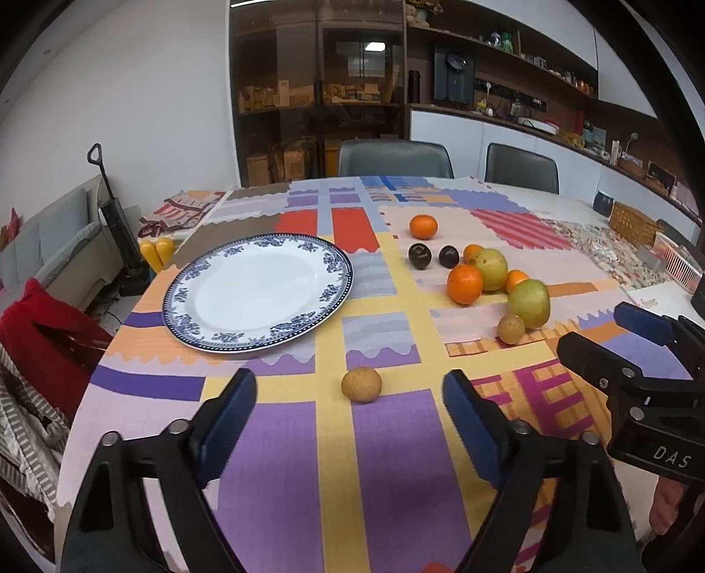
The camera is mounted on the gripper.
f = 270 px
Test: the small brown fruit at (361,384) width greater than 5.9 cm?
No
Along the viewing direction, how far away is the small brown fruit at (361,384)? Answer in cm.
17 cm
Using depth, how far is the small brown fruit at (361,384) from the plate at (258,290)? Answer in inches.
7 in
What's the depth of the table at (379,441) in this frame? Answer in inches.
6 in
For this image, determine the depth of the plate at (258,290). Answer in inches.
11 in
